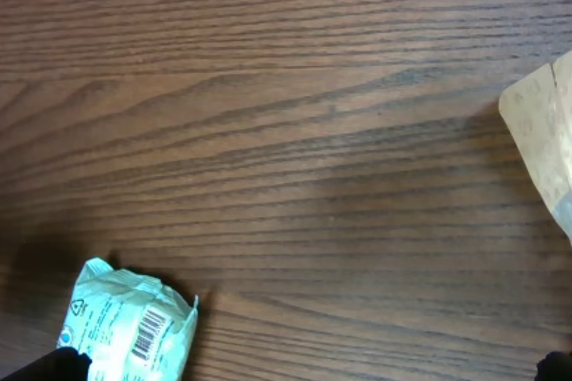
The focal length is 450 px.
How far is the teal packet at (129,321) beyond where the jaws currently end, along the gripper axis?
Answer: ~4.6in
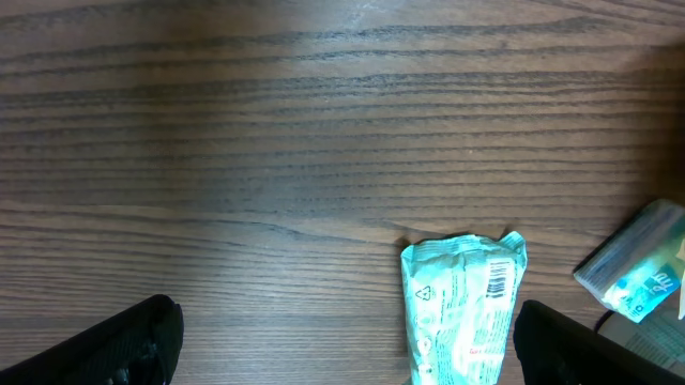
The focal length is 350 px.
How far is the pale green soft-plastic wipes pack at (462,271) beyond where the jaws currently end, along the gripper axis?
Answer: ~3.5in
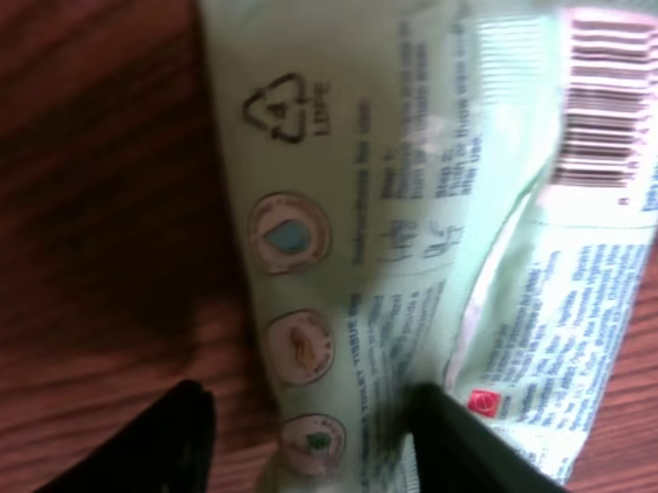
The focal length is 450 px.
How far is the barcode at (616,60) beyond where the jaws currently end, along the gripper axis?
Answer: ~0.2in
